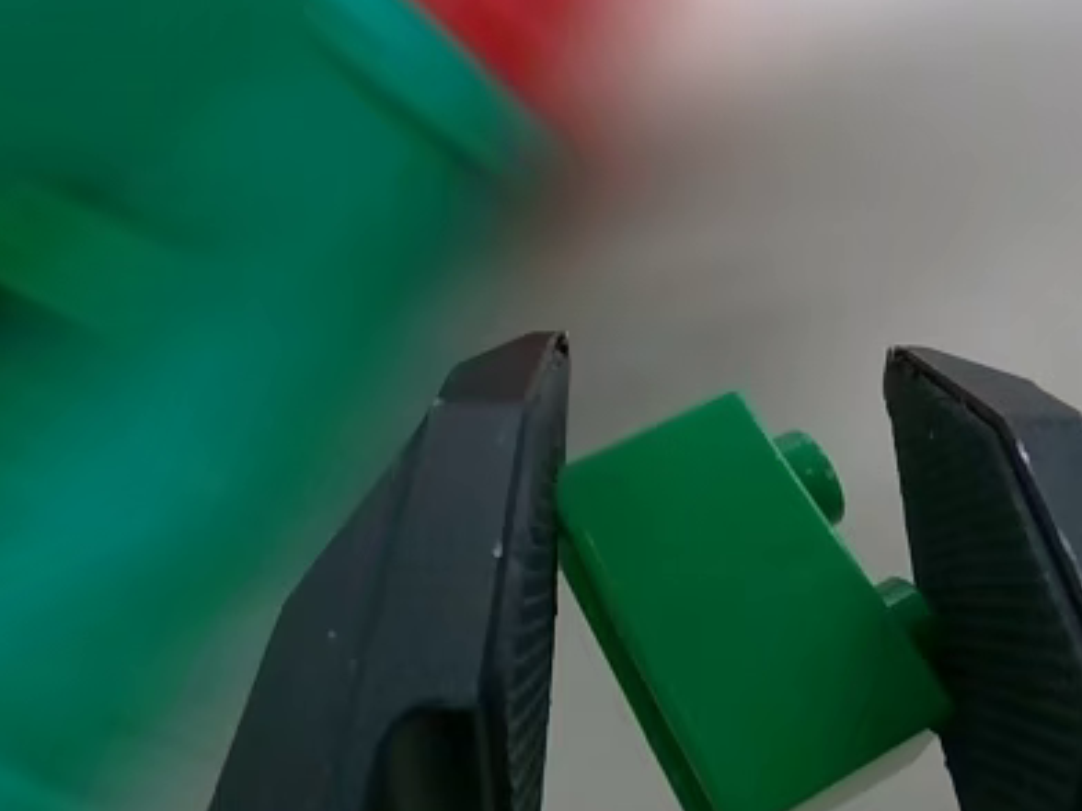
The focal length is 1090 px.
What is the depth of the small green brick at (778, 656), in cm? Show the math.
Physical size ~ 3.4 cm
Opposite edges: (662, 423), (848, 795)
Size in pixels = sqrt((848 - 662)**2 + (795 - 423)**2) = 416 px
Distance = focal length * physical size / size in pixels = 1090 * 3.4 / 416 = 8.9 cm
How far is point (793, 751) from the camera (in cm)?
8.0
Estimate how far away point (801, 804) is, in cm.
7.9
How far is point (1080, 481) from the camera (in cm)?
7.4
